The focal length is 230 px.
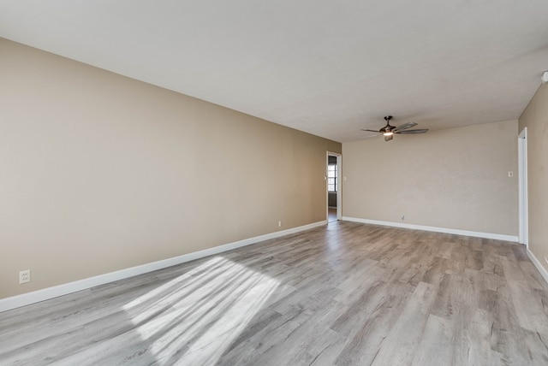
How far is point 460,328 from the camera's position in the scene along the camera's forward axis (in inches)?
78.2

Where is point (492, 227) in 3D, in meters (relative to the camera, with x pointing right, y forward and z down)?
(4.89, 5.11, 0.99)

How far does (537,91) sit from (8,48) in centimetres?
662

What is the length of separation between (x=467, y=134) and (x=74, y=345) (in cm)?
750

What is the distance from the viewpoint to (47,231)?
252 cm

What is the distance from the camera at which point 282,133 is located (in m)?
5.44

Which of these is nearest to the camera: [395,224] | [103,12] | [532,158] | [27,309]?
[103,12]

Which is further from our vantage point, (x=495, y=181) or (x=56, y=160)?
(x=495, y=181)

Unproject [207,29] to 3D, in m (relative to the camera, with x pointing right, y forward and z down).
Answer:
(-0.61, 2.11, -1.42)

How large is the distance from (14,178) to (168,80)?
2.00 m

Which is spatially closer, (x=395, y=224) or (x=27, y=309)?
(x=27, y=309)

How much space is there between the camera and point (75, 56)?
2607 millimetres

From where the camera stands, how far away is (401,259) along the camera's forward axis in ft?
12.4

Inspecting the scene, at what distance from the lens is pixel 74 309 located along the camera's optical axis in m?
2.33

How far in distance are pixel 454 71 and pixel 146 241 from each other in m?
4.61

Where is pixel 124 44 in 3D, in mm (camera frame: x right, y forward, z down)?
(-1536, 2350, -1430)

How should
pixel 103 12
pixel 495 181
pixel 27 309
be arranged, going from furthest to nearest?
pixel 495 181, pixel 27 309, pixel 103 12

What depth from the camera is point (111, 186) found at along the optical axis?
295 centimetres

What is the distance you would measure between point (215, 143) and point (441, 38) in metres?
3.32

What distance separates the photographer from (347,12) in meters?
1.88

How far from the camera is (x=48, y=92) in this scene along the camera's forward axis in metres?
2.54

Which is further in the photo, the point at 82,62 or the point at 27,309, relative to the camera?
the point at 82,62

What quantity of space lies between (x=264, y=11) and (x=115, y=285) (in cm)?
341
